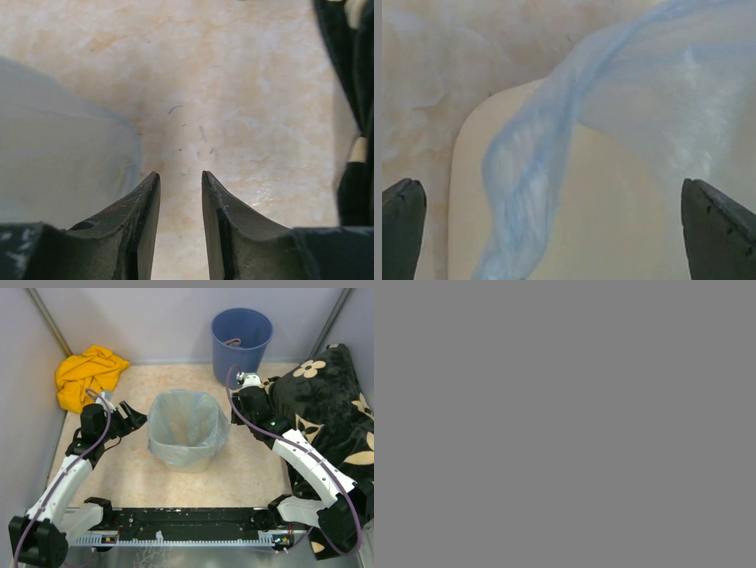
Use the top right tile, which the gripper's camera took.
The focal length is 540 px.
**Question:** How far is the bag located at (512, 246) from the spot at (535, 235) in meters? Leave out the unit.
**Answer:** 0.010

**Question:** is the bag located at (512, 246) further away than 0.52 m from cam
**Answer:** No.

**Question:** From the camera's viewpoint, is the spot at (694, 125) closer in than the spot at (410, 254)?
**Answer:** No.

